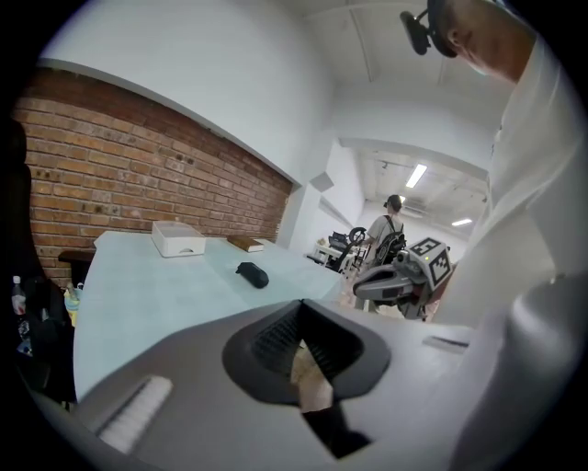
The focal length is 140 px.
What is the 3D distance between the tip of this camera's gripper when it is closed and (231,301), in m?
0.364

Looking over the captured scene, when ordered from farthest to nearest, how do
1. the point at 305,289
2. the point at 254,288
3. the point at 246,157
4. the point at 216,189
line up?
the point at 246,157
the point at 216,189
the point at 305,289
the point at 254,288

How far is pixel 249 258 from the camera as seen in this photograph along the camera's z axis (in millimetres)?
771

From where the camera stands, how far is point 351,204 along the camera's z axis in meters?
3.557

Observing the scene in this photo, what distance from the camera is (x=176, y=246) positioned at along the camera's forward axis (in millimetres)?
465

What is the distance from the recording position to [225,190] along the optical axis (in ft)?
3.053

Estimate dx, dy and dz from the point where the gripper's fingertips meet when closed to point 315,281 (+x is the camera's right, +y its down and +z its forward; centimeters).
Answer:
(10.7, 21.6, 61.8)

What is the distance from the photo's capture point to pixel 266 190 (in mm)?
1262

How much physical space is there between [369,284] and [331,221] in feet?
9.726

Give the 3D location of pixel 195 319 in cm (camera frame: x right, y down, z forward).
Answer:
(-23.4, 20.6, 25.5)

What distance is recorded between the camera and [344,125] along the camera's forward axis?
1.336 meters

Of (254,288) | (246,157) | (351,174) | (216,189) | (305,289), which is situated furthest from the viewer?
(351,174)

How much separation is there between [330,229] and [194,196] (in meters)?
2.831

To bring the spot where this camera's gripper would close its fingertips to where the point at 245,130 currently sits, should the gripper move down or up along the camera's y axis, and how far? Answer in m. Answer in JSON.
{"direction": "up", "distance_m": 0.718}

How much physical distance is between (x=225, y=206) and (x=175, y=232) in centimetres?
50.3

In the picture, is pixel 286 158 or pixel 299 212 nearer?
pixel 286 158

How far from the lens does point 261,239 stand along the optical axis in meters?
1.320

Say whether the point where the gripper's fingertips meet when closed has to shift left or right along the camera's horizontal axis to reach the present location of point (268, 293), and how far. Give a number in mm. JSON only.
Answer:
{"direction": "left", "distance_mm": 103}

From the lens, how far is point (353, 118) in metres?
1.283

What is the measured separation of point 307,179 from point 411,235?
5342mm

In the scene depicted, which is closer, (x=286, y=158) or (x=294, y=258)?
(x=294, y=258)

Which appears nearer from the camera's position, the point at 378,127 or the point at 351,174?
the point at 378,127

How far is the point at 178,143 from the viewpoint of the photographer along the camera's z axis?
22.24 inches

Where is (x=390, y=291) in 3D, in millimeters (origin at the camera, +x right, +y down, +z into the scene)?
(168, 102, 203)

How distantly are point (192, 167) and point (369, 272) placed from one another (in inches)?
39.54

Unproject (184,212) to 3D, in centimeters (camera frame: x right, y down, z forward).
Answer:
(-68.7, -12.8, 72.9)

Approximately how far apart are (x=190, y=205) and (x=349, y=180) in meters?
3.019
